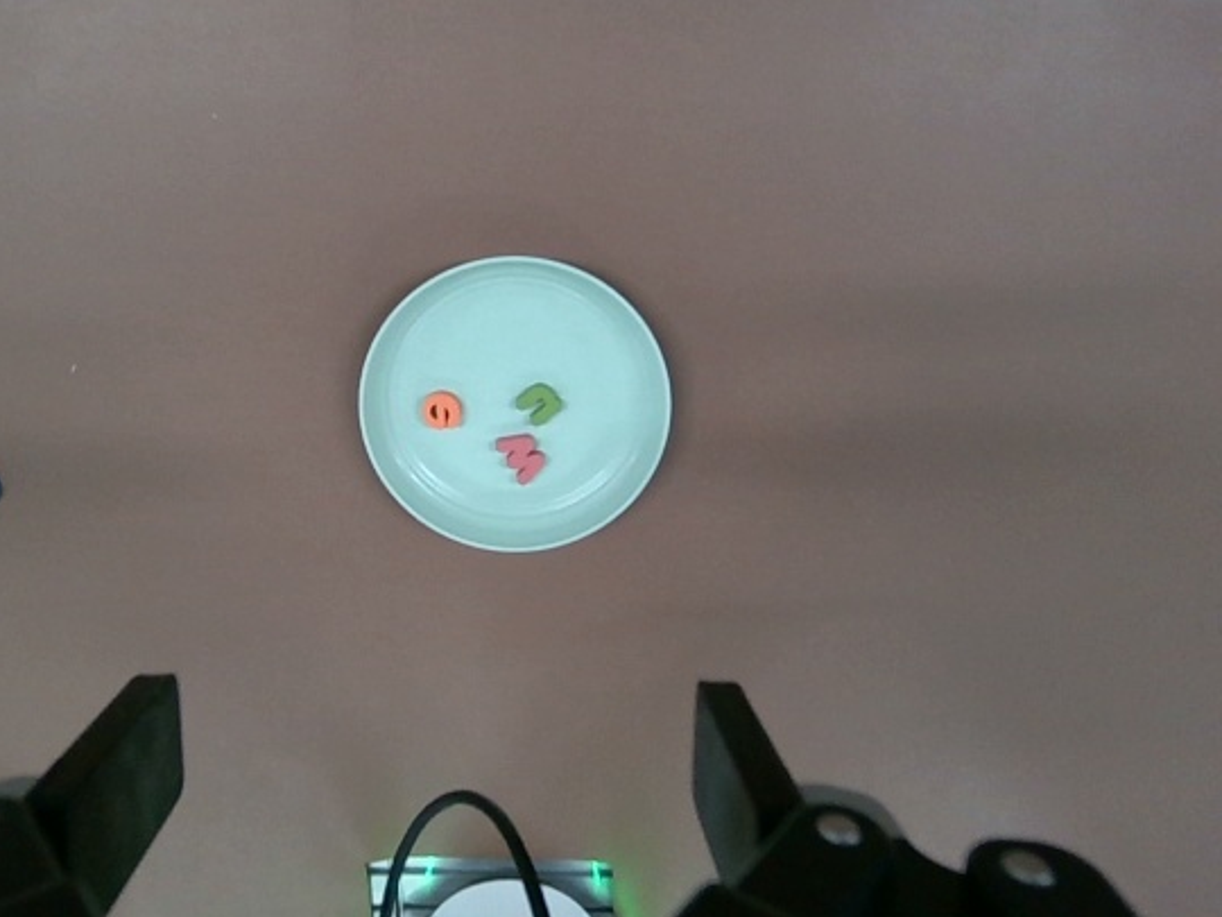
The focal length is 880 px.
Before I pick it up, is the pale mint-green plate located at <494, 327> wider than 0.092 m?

yes

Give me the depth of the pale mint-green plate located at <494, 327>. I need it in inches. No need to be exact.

22 in

